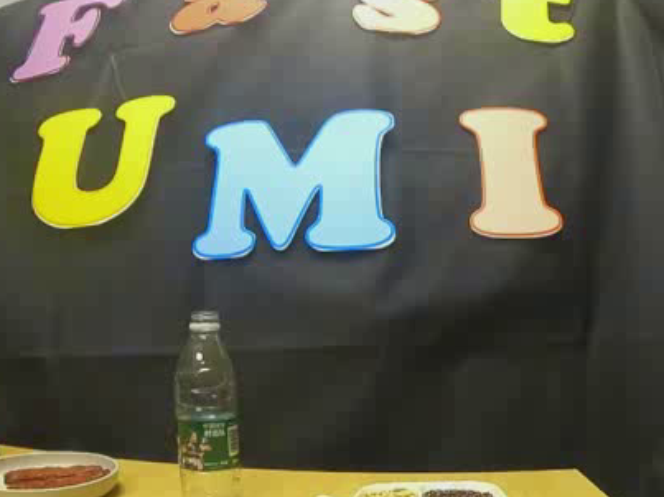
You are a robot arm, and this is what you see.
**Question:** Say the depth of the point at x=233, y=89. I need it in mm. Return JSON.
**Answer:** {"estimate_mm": 1030}

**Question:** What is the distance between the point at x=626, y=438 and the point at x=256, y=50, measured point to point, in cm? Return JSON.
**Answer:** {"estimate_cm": 108.7}

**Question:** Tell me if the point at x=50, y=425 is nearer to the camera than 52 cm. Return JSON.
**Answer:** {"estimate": false}

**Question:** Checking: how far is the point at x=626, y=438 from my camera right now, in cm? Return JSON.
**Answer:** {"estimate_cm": 70.7}

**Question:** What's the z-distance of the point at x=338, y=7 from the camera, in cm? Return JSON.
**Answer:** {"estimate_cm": 106.8}

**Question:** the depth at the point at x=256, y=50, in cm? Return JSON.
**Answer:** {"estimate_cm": 105.5}

